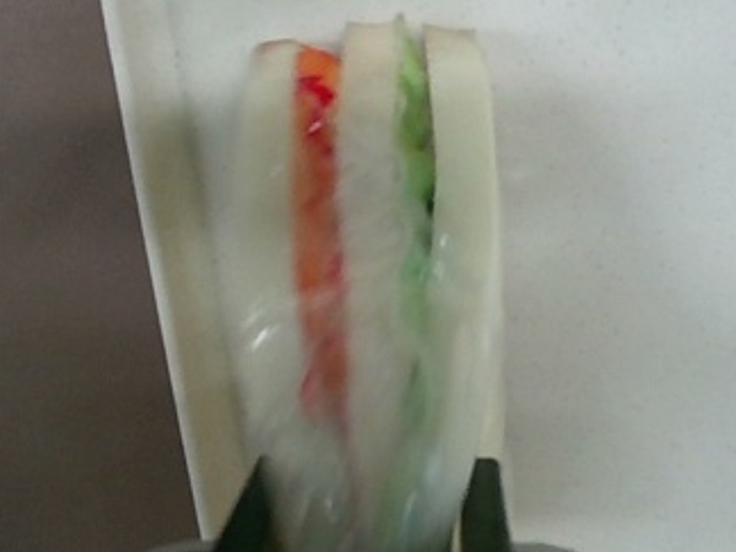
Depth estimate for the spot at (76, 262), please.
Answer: Maybe 227 millimetres.
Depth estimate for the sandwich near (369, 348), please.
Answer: Maybe 138 millimetres.
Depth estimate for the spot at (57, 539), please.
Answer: Maybe 255 millimetres.
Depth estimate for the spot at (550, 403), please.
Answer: Maybe 215 millimetres.
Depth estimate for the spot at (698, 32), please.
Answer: Maybe 182 millimetres.
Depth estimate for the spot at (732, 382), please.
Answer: Maybe 206 millimetres.
